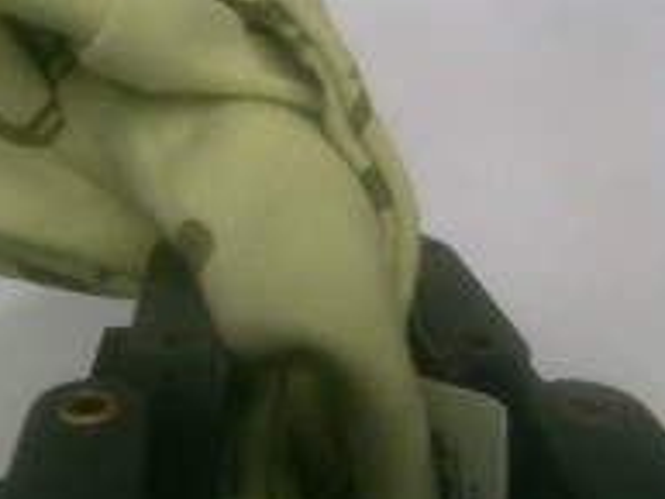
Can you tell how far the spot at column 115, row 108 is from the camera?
around 9.3 centimeters
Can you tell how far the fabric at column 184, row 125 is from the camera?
around 9.0 centimeters
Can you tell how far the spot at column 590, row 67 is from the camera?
around 41.3 centimeters
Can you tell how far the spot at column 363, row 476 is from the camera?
around 8.3 centimeters
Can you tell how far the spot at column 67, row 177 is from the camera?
around 10.7 centimeters
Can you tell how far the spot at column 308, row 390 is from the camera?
around 8.7 centimeters
